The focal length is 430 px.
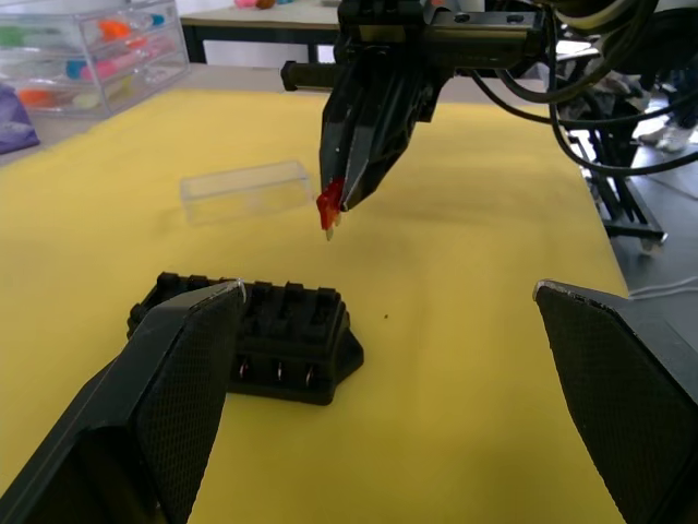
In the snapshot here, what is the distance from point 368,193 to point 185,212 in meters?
0.17

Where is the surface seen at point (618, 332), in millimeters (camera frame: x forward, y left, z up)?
(72, -46, -12)

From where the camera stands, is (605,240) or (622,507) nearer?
(622,507)

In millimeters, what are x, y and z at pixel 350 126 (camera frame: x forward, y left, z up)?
(175, -1, 55)

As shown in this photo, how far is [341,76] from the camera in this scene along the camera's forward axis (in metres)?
0.19

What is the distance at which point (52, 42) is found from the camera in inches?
20.10

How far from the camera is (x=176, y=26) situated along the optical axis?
2.282ft

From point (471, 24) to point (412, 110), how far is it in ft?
0.14

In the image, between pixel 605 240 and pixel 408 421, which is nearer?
pixel 408 421

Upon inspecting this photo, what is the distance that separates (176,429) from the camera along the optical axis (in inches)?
2.61

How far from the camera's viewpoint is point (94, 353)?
204 mm

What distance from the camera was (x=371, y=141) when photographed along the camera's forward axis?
6.52 inches

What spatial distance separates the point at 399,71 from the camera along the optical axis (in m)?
0.18

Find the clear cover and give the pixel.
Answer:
[245,189]

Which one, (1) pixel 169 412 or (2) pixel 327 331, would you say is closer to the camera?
(1) pixel 169 412

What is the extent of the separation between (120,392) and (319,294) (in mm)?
132

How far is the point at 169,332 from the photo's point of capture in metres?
0.07

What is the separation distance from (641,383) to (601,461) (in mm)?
20
